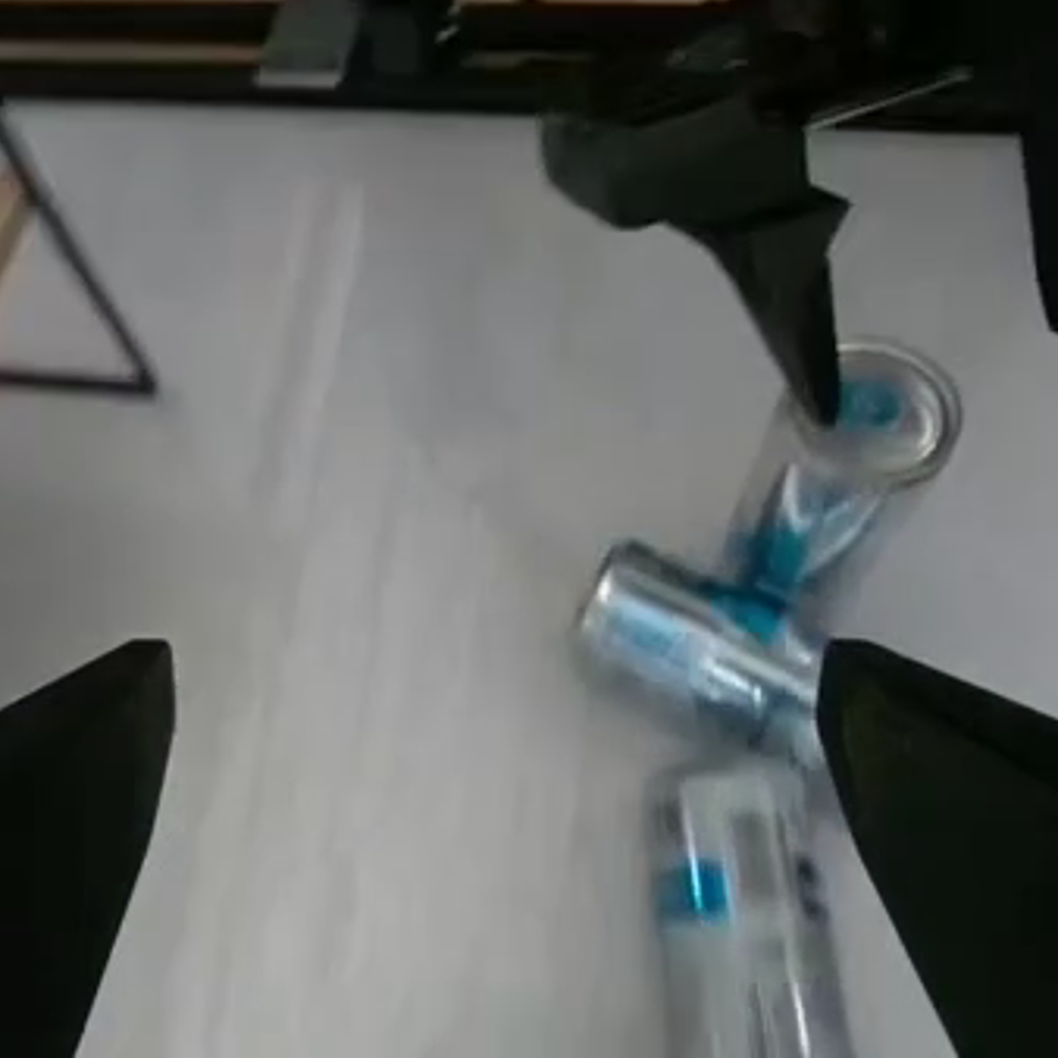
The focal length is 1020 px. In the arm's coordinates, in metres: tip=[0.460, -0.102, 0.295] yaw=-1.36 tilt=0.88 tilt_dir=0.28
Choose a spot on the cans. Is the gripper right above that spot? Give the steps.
Cans: pixel (699, 646)
Where the gripper would land: (497, 967)
Gap right in the image ≈ 0.079 m
Gap up in the image ≈ 0.102 m
Image right, in the arm's axes = (cos(yaw), sin(yaw)) = (cos(-1.36), sin(-1.36)) = (0.209, -0.978)
Image up, in the arm's axes = (-sin(yaw), cos(yaw)) = (0.978, 0.209)
Move = gap right * image right + gap up * image up = 0.079 * (0.209, -0.978) + 0.102 * (0.978, 0.209) = (0.116, -0.056) m
Target = tip + move = (0.460, -0.102) + (0.116, -0.056) = (0.576, -0.158) m
Distance to move = sqrt(0.116^2 + (-0.056)^2) = 0.129 m
Lined up (within 0.02 m)? 0.129 >= 0.02, so no
